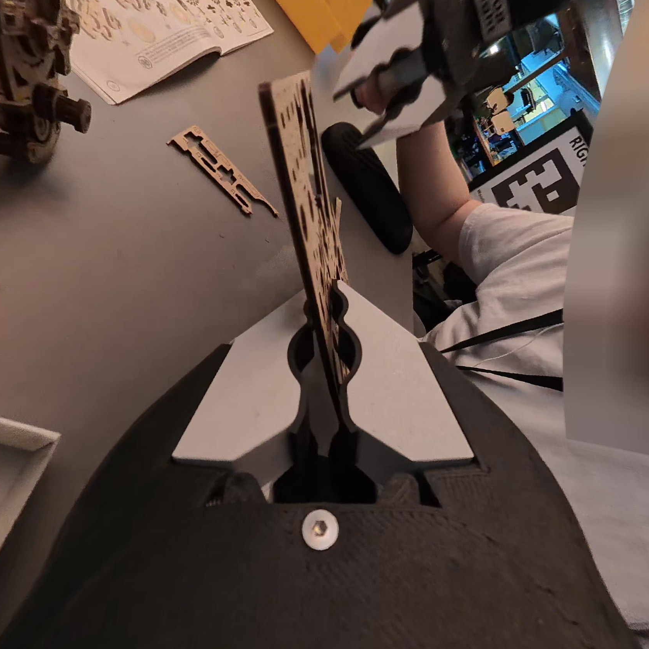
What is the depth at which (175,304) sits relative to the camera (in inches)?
6.60

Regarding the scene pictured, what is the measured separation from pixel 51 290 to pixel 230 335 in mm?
83

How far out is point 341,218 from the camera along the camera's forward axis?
1.119ft

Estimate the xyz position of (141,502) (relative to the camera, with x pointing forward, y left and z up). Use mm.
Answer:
(60, 34, -33)

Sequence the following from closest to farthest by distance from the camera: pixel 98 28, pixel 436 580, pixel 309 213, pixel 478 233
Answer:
1. pixel 436 580
2. pixel 309 213
3. pixel 98 28
4. pixel 478 233

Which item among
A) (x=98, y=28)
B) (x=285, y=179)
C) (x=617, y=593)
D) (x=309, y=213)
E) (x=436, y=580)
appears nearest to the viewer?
(x=436, y=580)

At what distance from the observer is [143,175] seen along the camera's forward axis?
0.178 m

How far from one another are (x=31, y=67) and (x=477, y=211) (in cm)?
48.7

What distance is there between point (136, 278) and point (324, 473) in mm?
152

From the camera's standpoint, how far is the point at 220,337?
18.2 centimetres

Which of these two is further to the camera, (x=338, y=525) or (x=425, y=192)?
(x=425, y=192)

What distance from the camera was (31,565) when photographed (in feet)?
0.346

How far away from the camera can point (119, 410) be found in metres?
0.135

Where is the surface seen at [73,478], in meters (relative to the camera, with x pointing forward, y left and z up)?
(0.118, 0.091, -0.056)

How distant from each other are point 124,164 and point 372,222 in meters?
0.278

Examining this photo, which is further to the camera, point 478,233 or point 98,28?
point 478,233

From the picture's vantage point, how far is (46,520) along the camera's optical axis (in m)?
0.111

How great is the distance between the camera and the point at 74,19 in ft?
0.383

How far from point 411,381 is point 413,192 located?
0.460 metres

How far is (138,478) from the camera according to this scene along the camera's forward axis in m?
0.063

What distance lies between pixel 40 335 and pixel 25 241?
41mm

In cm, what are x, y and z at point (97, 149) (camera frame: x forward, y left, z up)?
(16.2, 11.9, 9.2)
